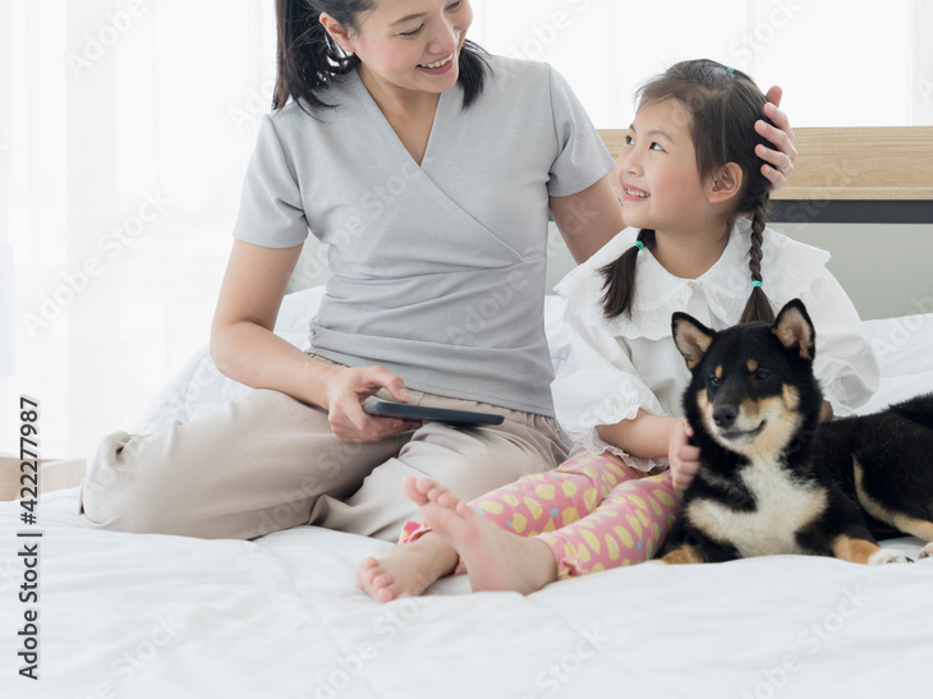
Range to the black tablet in feet?
Answer: 4.9 feet
For the log: distance between the black tablet at x=428, y=413 and the woman's beige pant at x=299, y=470 in feet?
Answer: 0.6 feet
